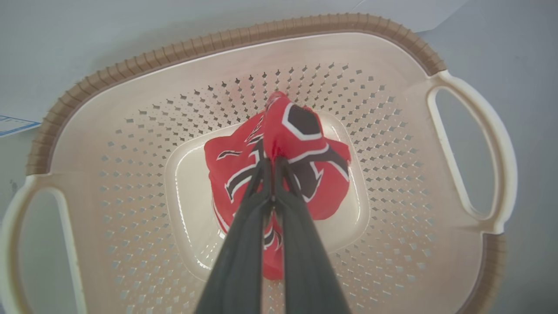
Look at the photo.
- Compute the depth of the basket located at x=130, y=130 in camera coordinates. [centimeters] Round it. Just the number. If it isn't there, say N/A.
= 19
